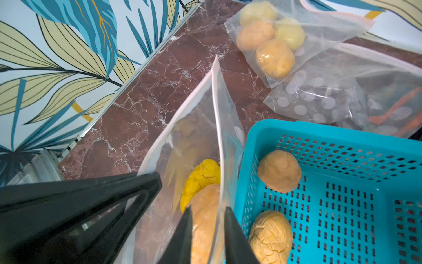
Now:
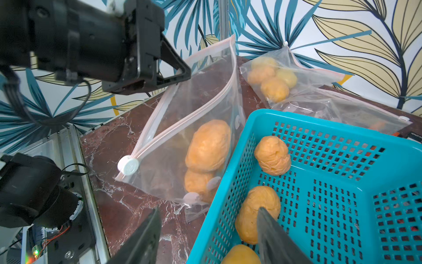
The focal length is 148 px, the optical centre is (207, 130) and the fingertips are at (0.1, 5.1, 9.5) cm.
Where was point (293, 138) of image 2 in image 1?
[305, 148]
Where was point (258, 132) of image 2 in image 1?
[261, 146]
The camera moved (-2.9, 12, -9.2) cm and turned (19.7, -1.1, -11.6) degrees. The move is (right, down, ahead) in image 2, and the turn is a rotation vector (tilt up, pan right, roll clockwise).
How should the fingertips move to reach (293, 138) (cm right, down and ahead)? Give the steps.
Same point in image 1: (305, 148)
Lens distortion: small
Without the rotation = (305, 148) rotated by (-19.7, 1.1, 11.6) degrees = (311, 229)
Parallax in y = 229 - 138 = 91 px
Pixels from centre = 229 - 130 = 99 px
Depth = (focal length * move down - pixels from centre * move ahead) / parallax = (148 * 12 - 99 * (-9.2)) / 91 = (1776 - (-910.8)) / 91 = 2686.8 / 91 = 29.5 cm
Right of the camera = (x - centre x) * depth / focal length = (293 - 207) * 29.5 / 148 = 17.1 cm
Down from the camera = (y - centre y) * depth / focal length = (138 - 130) * 29.5 / 148 = 1.6 cm
Offset = (right, down, depth) - fingertips = (17.1, 1.6, 29.5) - (0.1, 5.1, 9.5) = (17.0, -3.5, 20.0) cm
Between the fingers? no
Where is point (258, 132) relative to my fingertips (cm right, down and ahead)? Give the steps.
Same point in image 1: (261, 146)
Lens distortion: small
Without the rotation = (261, 146) rotated by (-19.7, 1.1, 11.6) degrees = (260, 215)
Parallax in y = 215 - 132 = 83 px
Pixels from centre = 215 - 130 = 85 px
Depth = (focal length * move down - pixels from centre * move ahead) / parallax = (148 * 12 - 85 * (-9.2)) / 83 = (1776 - (-782)) / 83 = 2558 / 83 = 30.8 cm
Right of the camera = (x - centre x) * depth / focal length = (258 - 207) * 30.8 / 148 = 10.6 cm
Down from the camera = (y - centre y) * depth / focal length = (132 - 130) * 30.8 / 148 = 0.4 cm
Offset = (right, down, depth) - fingertips = (10.6, 0.4, 30.8) - (0.1, 5.1, 9.5) = (10.5, -4.7, 21.3) cm
Between the fingers? no
